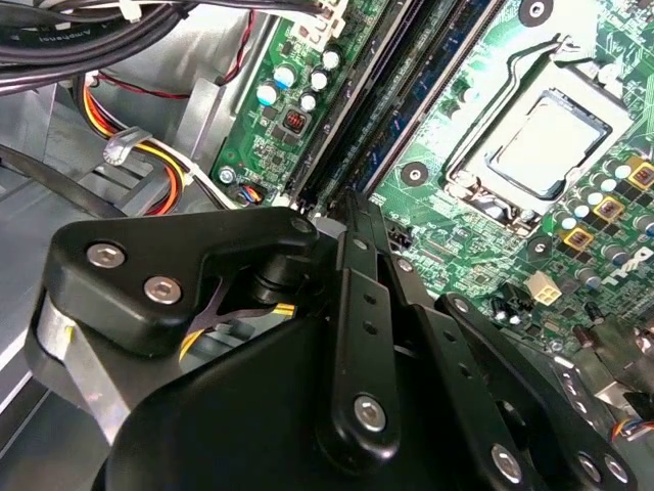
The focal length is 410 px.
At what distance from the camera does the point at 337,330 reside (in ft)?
0.27

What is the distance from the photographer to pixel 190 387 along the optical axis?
0.06 m

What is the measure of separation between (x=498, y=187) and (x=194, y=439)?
0.532ft

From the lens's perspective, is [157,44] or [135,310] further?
[157,44]

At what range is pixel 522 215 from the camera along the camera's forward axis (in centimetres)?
18.8

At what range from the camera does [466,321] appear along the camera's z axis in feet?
0.38

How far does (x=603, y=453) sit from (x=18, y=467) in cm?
19.6

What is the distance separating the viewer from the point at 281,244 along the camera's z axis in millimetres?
108

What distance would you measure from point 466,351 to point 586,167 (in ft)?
0.41

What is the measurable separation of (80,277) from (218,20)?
13.8 cm

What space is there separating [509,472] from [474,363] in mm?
28

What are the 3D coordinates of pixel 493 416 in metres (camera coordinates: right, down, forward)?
(0.032, 0.033, 0.076)

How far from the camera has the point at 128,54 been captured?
11.6 cm

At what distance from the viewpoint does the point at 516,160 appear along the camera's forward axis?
17.0cm

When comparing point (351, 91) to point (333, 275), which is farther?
point (351, 91)

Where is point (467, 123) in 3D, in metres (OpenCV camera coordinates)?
(0.059, -0.050, 0.168)

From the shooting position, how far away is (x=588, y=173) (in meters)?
0.17

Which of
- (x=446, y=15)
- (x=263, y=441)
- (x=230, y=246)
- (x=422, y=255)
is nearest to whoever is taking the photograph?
(x=263, y=441)

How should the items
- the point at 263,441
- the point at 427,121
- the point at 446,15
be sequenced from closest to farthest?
the point at 263,441 < the point at 446,15 < the point at 427,121

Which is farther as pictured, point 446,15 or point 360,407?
point 446,15

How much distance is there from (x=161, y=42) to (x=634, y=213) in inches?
8.92

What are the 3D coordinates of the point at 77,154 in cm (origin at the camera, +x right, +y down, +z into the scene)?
(-9.6, -3.4, 15.5)

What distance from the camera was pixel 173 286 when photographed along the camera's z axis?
0.249ft
